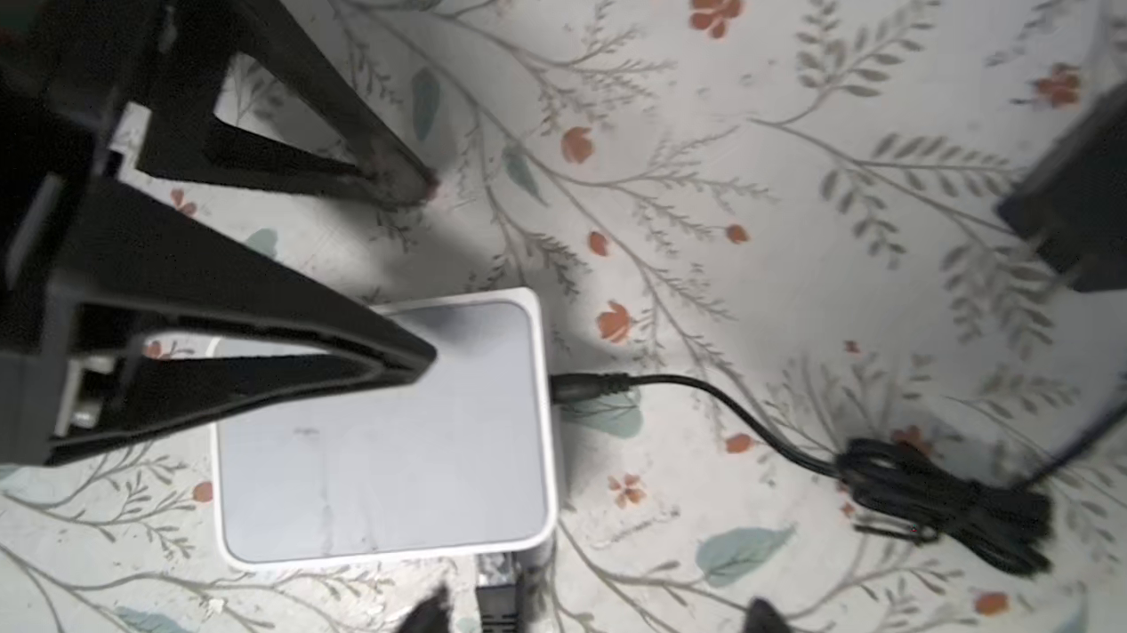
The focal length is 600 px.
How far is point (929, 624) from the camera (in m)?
0.179
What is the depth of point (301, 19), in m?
0.210
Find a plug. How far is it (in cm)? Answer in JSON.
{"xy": [502, 598], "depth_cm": 17.8}
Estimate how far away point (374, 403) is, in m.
0.176
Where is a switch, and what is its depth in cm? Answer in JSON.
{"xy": [382, 436], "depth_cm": 17.5}
